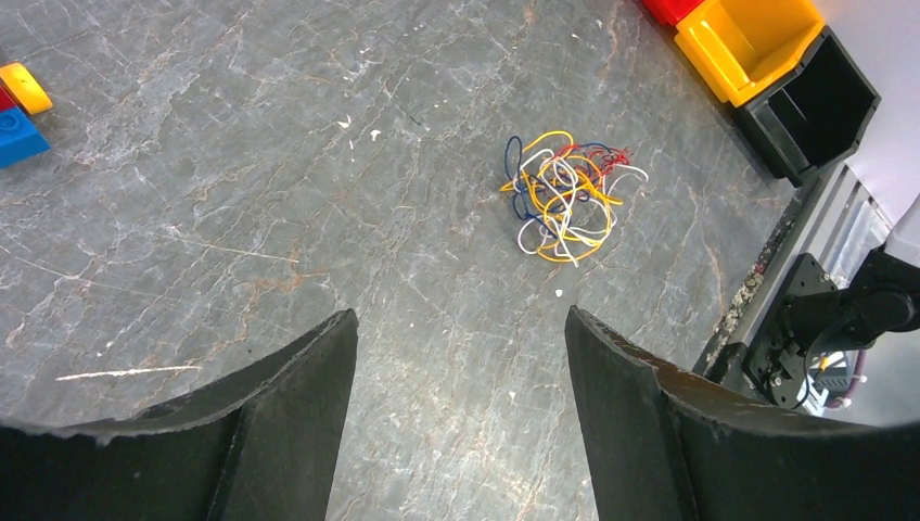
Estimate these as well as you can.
Q1. Which side of the blue block at pixel column 24, row 143 would you tap to send it away from the middle of the picture, left or right?
A1. Right.

Q2. To protect a centred gripper from the blue block at pixel column 24, row 143, on which side should a bumper pad go, right or left?
A2. Left.

